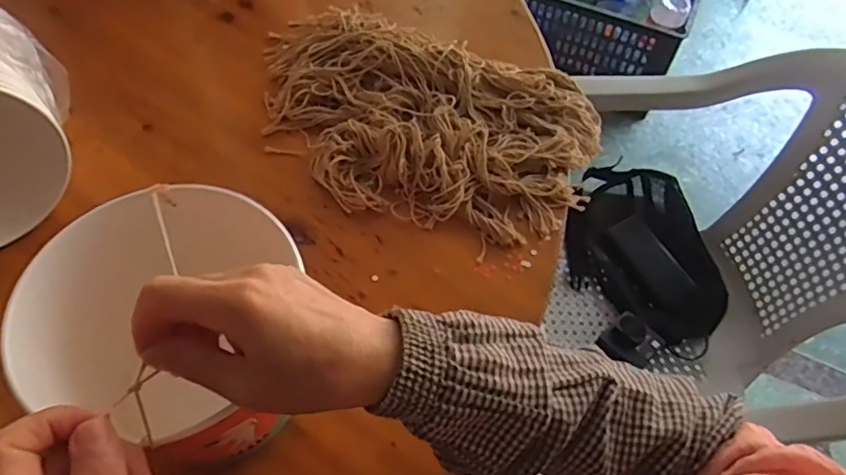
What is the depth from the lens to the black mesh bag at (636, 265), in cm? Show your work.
Opposite edges: (594, 167), (682, 359)
True size across the line of sight ~ 34.2 cm
Size in pixels = sqrt((682 - 594)**2 + (359 - 167)**2) = 211 px
Focal length ~ 590 px
Distance = focal length * true size / size in pixels = 590 * 34.2 / 211 = 95.6 cm
